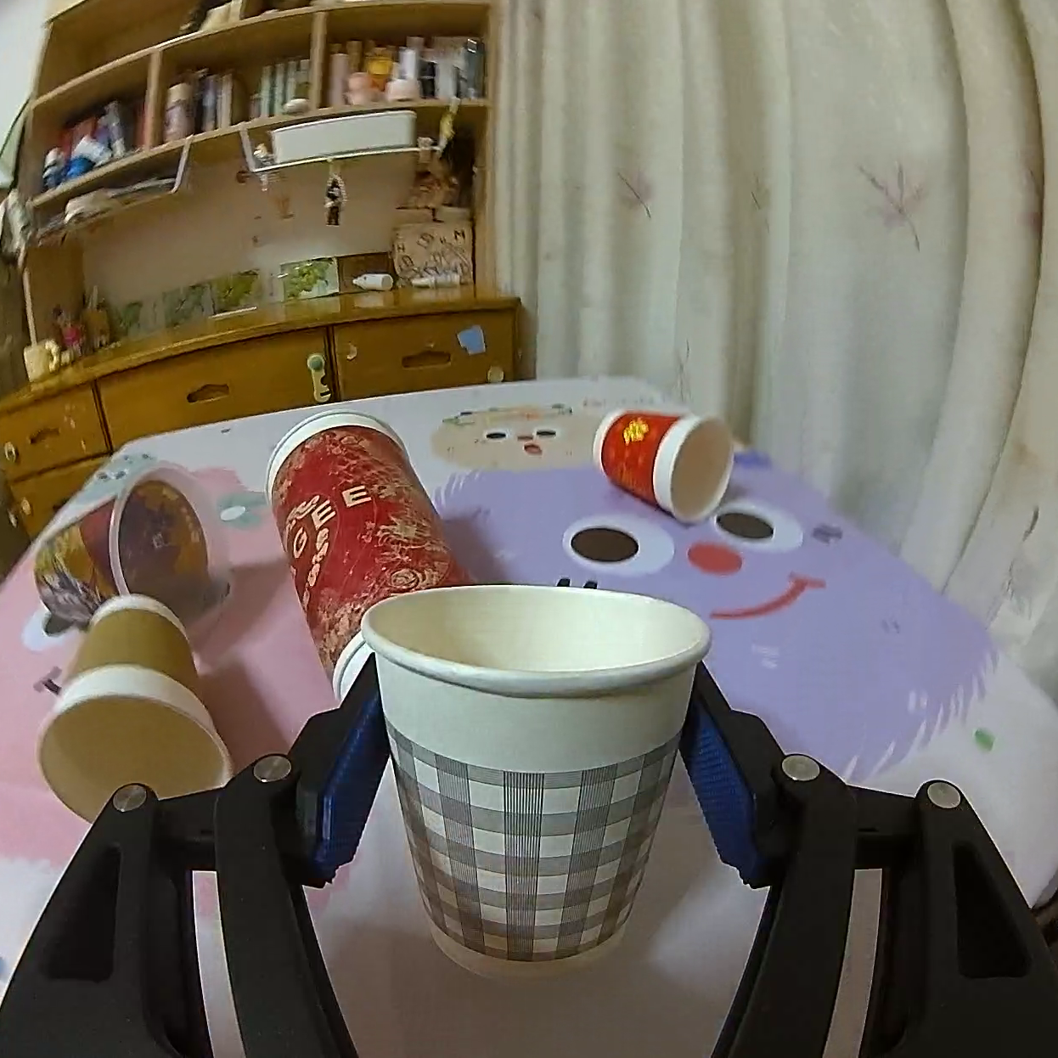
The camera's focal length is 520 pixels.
Can u tell how long the small cup at column 674, row 462 is
~102 mm.
Which would the camera see as farther away: the small cup at column 674, row 462 or the tall cup at column 533, row 706?
The small cup.
